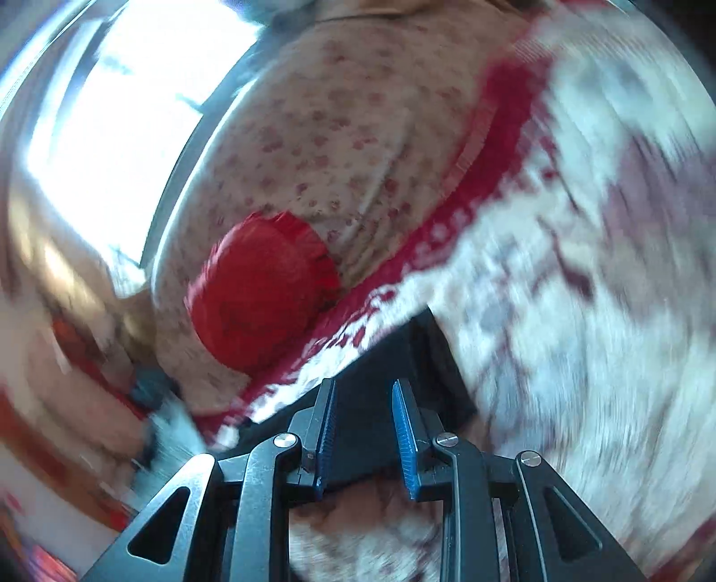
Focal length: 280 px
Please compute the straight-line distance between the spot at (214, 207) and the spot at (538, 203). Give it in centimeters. 70.4
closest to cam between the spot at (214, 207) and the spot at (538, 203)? spot at (538, 203)
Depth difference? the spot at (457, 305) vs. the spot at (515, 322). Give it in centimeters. 6.2
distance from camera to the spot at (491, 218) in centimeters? 22.1
